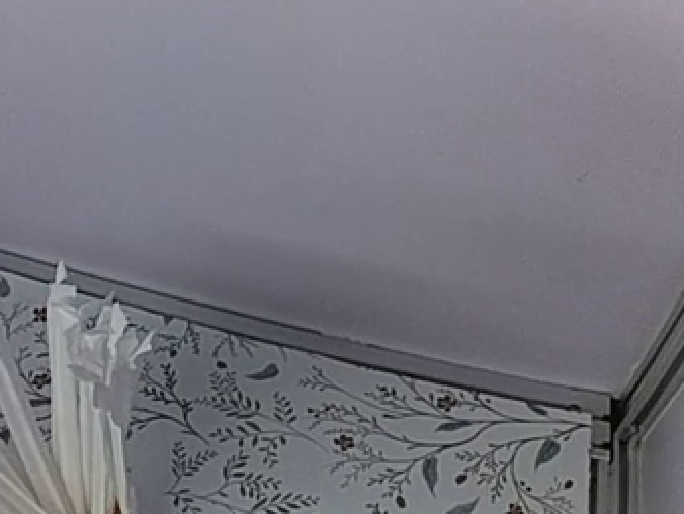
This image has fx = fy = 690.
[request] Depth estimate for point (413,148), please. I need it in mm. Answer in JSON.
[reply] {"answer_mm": 465}
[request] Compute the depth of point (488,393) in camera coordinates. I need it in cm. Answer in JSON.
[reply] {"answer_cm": 56.7}
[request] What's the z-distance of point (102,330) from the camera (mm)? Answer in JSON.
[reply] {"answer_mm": 309}
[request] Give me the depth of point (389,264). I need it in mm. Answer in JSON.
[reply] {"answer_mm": 542}
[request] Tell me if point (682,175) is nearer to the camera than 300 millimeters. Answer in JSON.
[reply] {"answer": false}
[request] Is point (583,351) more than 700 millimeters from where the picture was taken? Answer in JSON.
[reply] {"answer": false}
